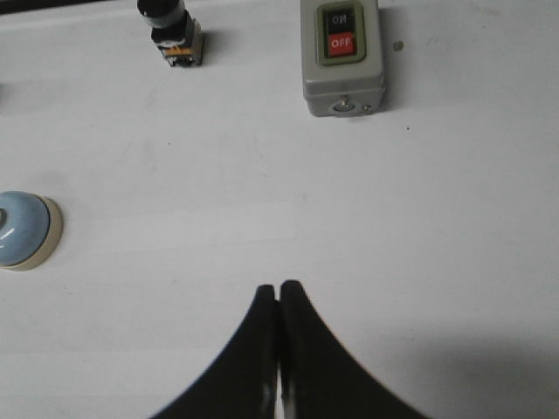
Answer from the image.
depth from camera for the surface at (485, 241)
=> 29.3 centimeters
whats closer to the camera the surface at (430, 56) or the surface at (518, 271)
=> the surface at (518, 271)
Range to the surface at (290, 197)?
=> 32.8 centimeters
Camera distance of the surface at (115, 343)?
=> 31.1 centimeters
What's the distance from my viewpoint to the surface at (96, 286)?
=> 32.8 centimeters
